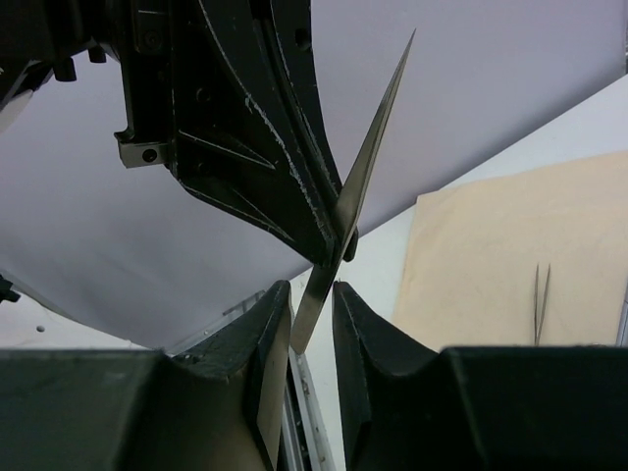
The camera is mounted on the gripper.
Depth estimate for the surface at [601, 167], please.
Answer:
52.3 cm
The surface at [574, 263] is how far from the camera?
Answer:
44.4 cm
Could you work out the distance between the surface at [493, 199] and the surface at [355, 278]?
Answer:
24.0 cm
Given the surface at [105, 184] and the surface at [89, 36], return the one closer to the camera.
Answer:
The surface at [89, 36]
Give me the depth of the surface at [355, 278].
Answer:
61.8 cm
